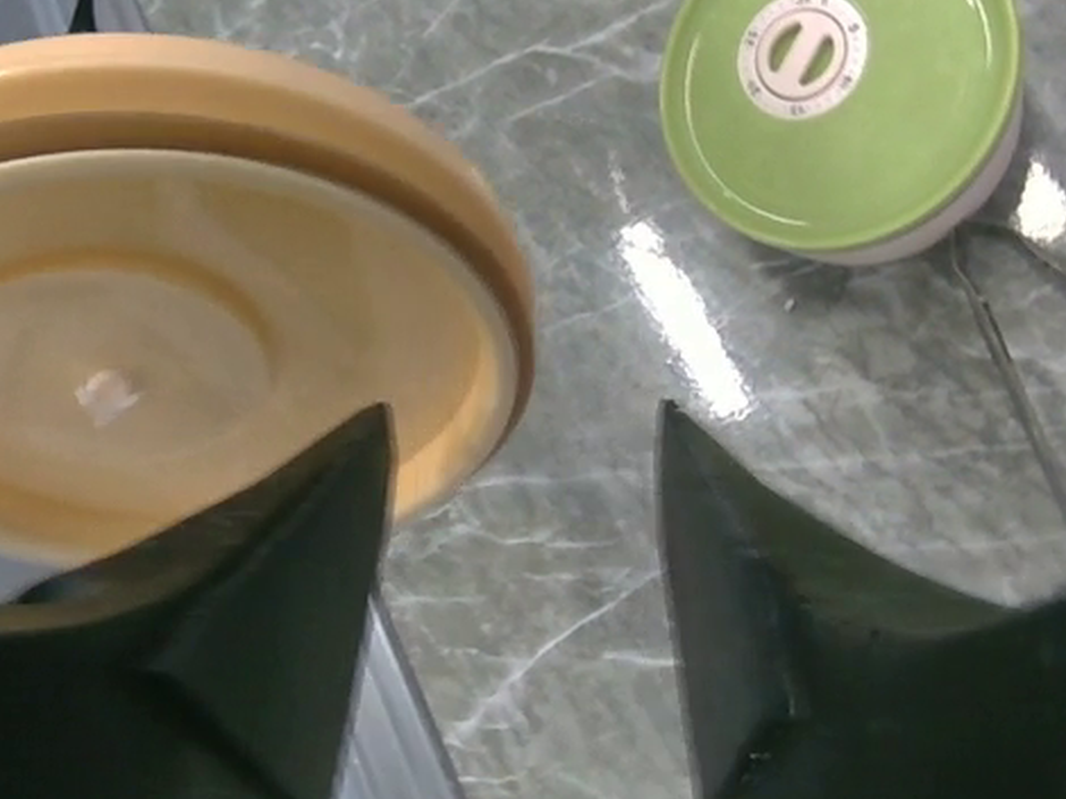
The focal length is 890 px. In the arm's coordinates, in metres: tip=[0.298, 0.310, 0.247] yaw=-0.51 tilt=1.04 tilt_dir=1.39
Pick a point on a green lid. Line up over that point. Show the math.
Green lid: pixel (840, 71)
Going straight down, the gripper lands at: (521, 428)
Offset right in the image ≈ 0.021 m
Offset up in the image ≈ 0.110 m
Image right, in the arm's axes = (cos(yaw), sin(yaw)) = (cos(-0.51), sin(-0.51)) = (0.873, -0.488)
Image up, in the arm's axes = (-sin(yaw), cos(yaw)) = (0.488, 0.873)
Move = offset right * image right + offset up * image up = 0.021 * (0.873, -0.488) + 0.110 * (0.488, 0.873) = (0.072, 0.086) m
New position = tip + move = (0.298, 0.310) + (0.072, 0.086) = (0.370, 0.396) m
Length of the move = sqrt(0.072^2 + 0.086^2) = 0.112 m
Lined up to begin with (within 0.02 m)? 0.112 >= 0.02, so no
